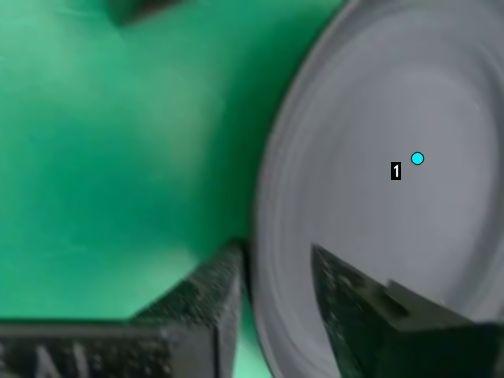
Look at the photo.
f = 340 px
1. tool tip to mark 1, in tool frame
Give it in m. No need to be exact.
0.07m to the right, 0.02m up, 0.05m forward
